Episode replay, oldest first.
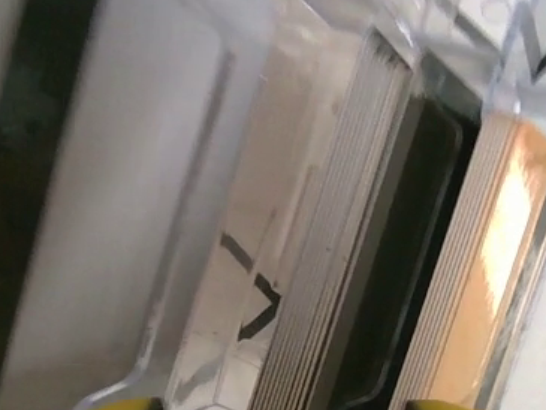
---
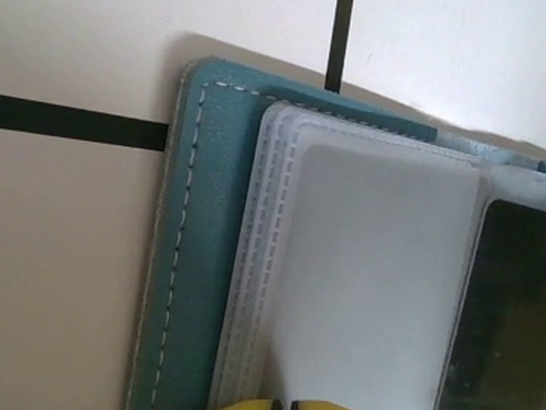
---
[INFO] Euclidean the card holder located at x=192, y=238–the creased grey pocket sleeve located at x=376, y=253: 0.034 m
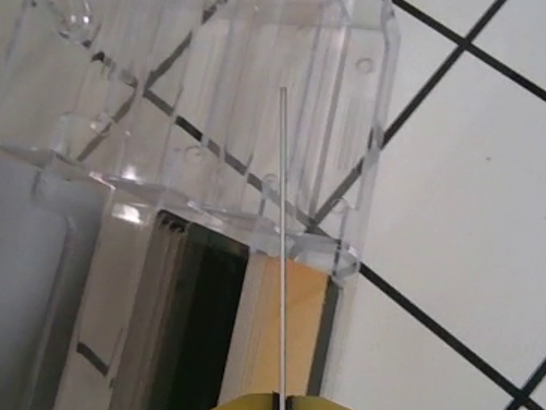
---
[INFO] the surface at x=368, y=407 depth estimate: 0.220 m
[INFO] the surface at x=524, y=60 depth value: 0.239 m
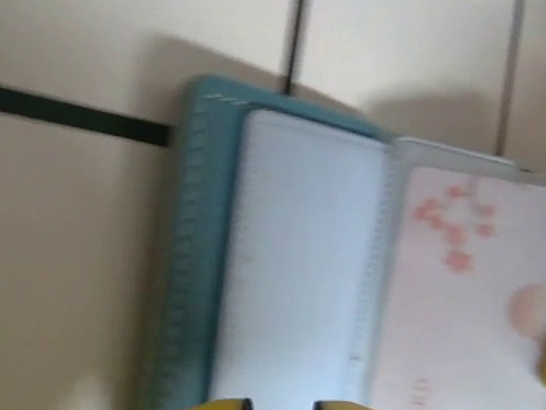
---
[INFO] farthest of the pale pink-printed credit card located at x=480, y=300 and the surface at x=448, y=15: the surface at x=448, y=15
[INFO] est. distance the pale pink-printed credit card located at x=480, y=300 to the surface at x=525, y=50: 0.106 m
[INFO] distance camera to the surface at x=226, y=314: 0.106 m
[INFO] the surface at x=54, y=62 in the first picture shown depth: 0.092 m
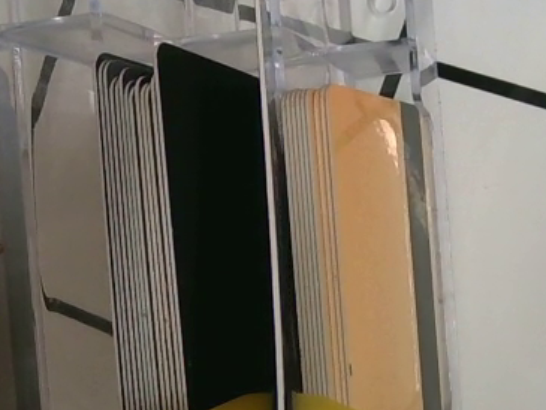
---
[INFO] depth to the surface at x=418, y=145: 0.140 m
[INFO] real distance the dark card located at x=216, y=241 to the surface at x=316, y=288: 0.022 m
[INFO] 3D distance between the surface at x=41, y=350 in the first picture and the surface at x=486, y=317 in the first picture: 0.098 m
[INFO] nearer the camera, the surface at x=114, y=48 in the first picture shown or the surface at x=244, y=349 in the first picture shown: the surface at x=114, y=48 in the first picture shown
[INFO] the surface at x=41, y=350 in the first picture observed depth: 0.102 m
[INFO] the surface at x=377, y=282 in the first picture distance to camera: 0.118 m
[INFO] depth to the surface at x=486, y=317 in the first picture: 0.139 m
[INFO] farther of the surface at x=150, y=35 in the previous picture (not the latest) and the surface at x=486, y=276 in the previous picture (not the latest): the surface at x=486, y=276 in the previous picture (not the latest)
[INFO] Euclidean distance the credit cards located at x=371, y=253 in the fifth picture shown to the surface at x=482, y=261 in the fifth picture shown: 0.052 m
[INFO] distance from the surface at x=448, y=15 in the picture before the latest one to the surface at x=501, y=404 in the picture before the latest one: 0.103 m
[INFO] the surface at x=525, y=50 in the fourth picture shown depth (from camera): 0.200 m
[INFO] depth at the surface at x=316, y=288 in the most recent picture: 0.105 m
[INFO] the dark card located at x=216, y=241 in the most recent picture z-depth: 0.094 m
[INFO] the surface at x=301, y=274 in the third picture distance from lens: 0.199 m
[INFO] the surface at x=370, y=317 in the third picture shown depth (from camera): 0.227 m
